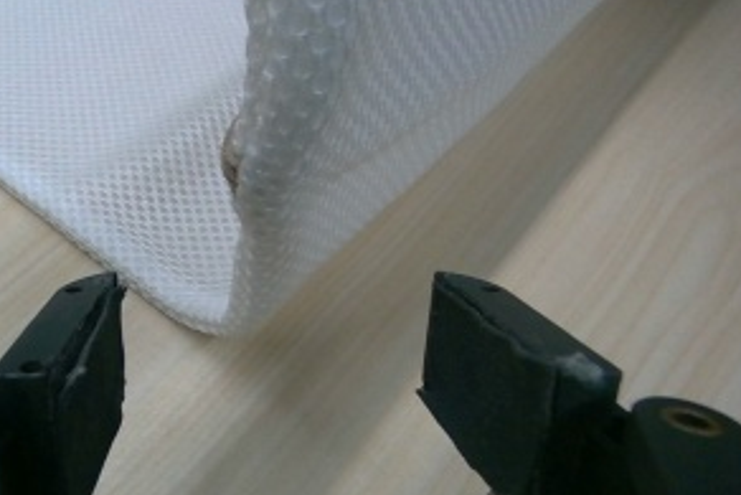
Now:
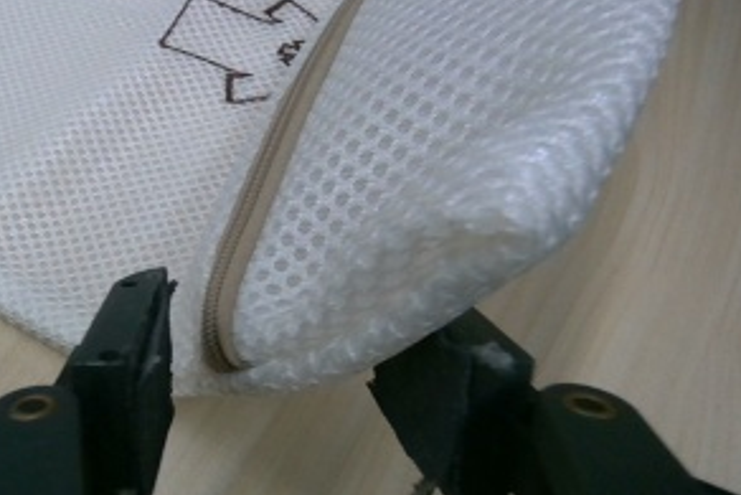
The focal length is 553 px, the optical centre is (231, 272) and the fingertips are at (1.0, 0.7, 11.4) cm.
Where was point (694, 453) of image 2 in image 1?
out of view
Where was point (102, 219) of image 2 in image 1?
[227, 205]
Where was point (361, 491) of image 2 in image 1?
[466, 490]
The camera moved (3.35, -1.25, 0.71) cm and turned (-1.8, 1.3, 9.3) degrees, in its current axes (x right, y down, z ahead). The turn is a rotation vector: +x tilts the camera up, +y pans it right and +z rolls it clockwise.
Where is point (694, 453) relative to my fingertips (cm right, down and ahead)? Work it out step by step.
Same point in image 1: out of view, so can't triangulate
Estimated depth ≈ 14.0 cm
Right of the camera ≈ 11.9 cm
Down from the camera ≈ 4.6 cm
Offset = (right, down, depth) - fingertips = (11.9, 4.6, 14.0) - (1.0, 0.7, 11.4) = (10.9, 3.9, 2.6) cm
Between the fingers? no
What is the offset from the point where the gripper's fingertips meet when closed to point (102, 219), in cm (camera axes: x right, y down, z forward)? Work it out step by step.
Same point in image 1: (227, 205)
Lens distortion: small
Without the rotation = (227, 205) rotated by (1.8, -1.3, -9.3) degrees = (202, 190)
Parallax in x = 202 - 102 = 100 px
Pixels from centre = 202 - 231 = -29 px
Depth = (focal length * move right - pixels from centre * move ahead) / parallax = (553 * 3.35 - (-29) * 0.71) / 100 = (1852.55 - (-20.59)) / 100 = 1873.14 / 100 = 18.7 cm
Right of the camera = (x - centre x) * depth / focal length = (102 - 231) * 18.7 / 553 = -4.4 cm
Down from the camera = (y - centre y) * depth / focal length = (219 - 272) * 18.7 / 553 = -1.8 cm
Offset = (right, down, depth) - fingertips = (-4.4, -1.8, 18.7) - (1.0, 0.7, 11.4) = (-5.4, -2.5, 7.3) cm
Between the fingers? no
